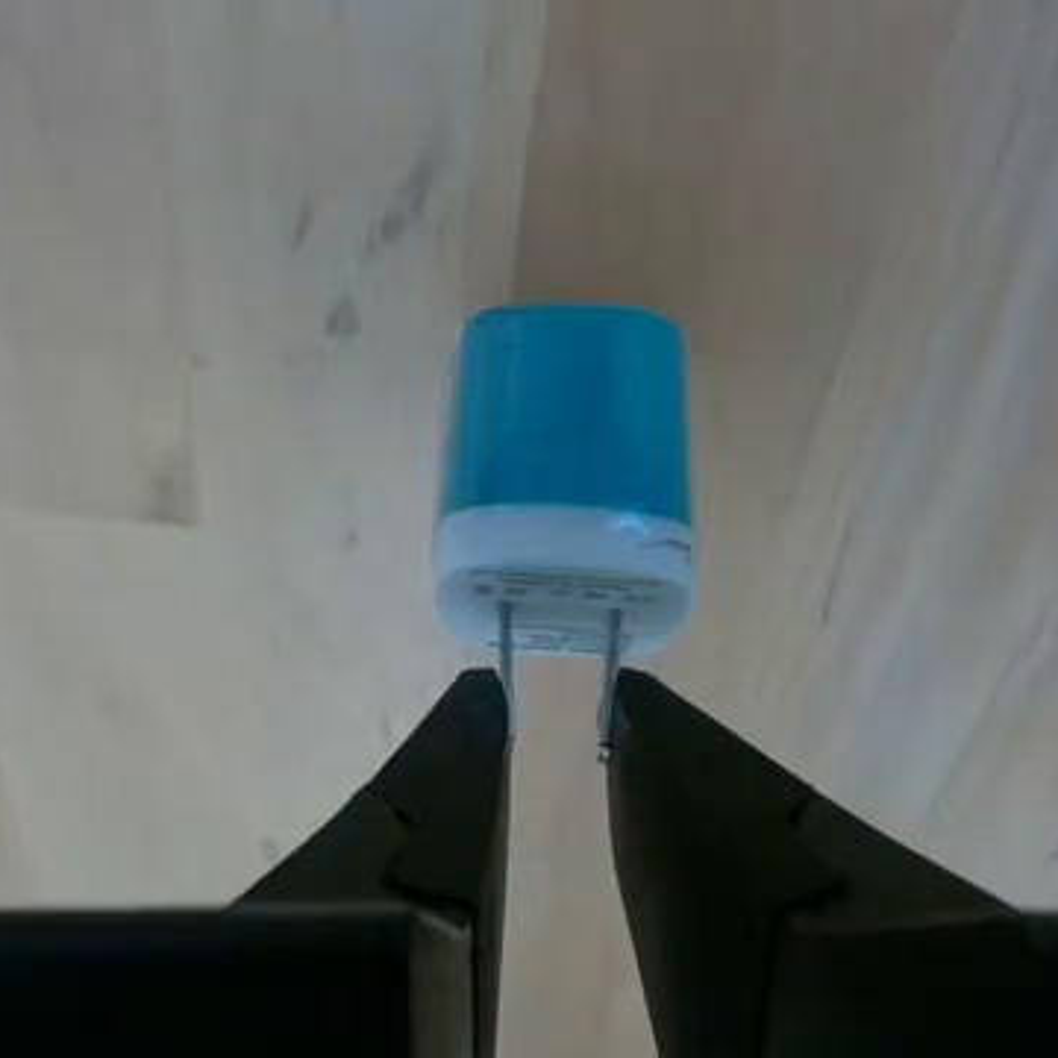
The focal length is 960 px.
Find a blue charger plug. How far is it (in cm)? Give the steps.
Pixel: (571, 468)
Endpoints: (565, 304), (565, 653)
Apparent span = 653 - 304 = 349 px
Actual span ~ 4.1 cm
Distance = focal length * actual span / apparent span = 960 * 4.1 / 349 = 11.3 cm
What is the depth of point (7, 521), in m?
0.165
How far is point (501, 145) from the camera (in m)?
0.121
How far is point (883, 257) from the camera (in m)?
0.127
